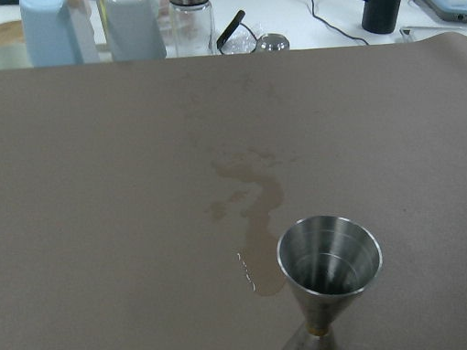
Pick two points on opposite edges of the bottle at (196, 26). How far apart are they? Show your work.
Real size ≈ 5.7 cm
Endpoints: (172, 28), (213, 25)
Apparent size = √((213 - 172)² + (28 - 25)²) = 41 px
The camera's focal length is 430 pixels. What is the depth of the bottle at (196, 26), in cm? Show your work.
Distance = focal length × real size / apparent size = 430 × 5.7 / 41 = 59.8 cm
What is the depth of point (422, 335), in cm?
29.6
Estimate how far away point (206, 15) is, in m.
0.58
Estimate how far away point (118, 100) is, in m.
0.48
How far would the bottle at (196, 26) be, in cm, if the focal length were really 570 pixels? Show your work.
Distance = focal length × real size / apparent size = 570 × 5.7 / 41 = 79.2 cm
